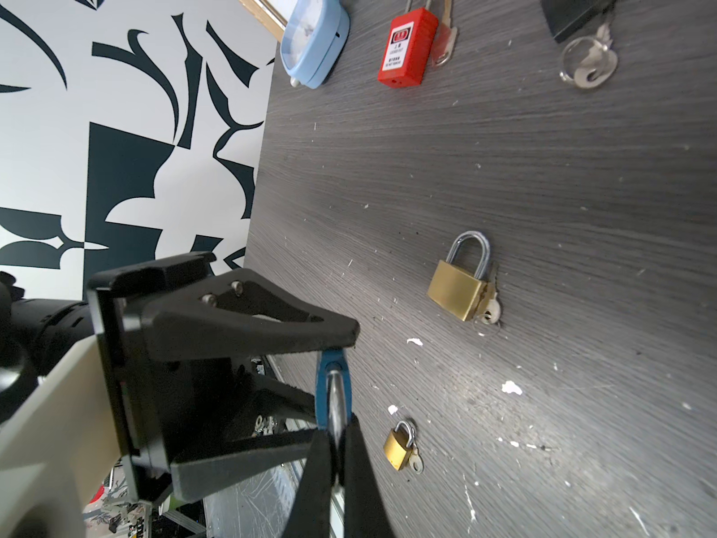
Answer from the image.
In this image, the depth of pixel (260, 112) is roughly 25.7 in.
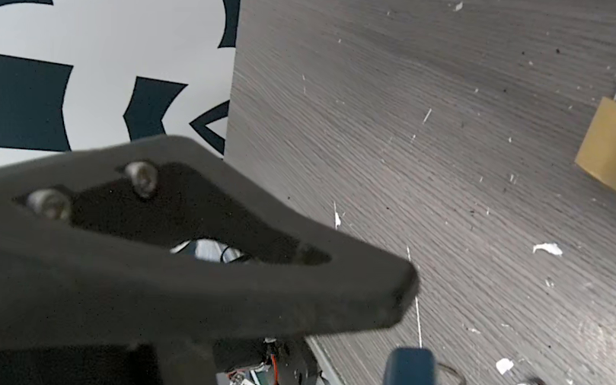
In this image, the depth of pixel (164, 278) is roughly 3.3 in.
